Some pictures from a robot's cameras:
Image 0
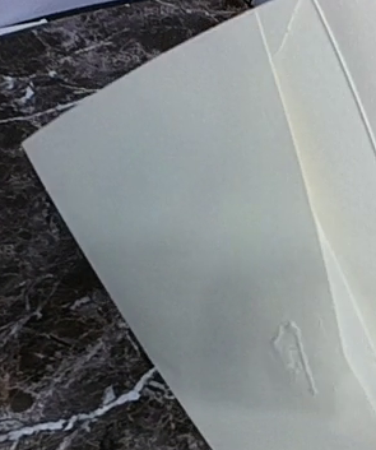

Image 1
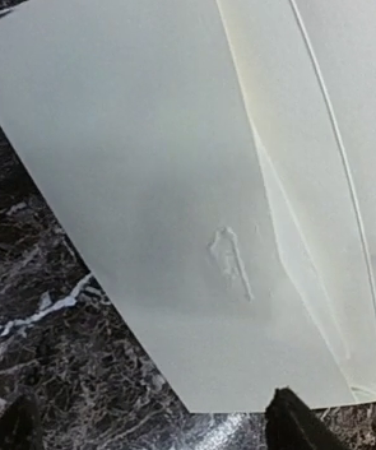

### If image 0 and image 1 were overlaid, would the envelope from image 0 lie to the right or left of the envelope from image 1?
right

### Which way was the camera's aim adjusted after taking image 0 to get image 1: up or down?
down

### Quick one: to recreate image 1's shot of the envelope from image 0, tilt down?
yes

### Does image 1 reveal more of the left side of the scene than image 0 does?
no

